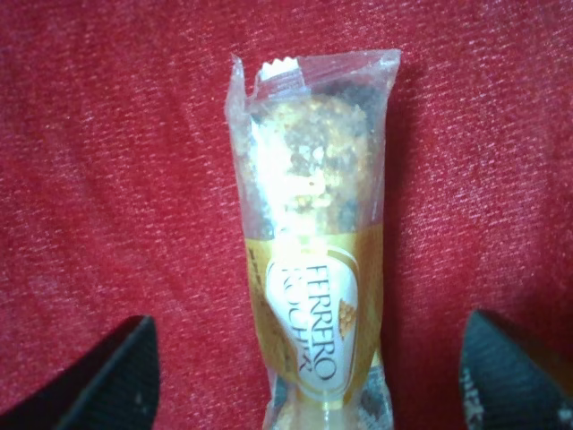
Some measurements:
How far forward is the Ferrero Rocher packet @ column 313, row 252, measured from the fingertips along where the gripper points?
0.7 in.
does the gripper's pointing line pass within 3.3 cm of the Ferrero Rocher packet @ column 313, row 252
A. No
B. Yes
B
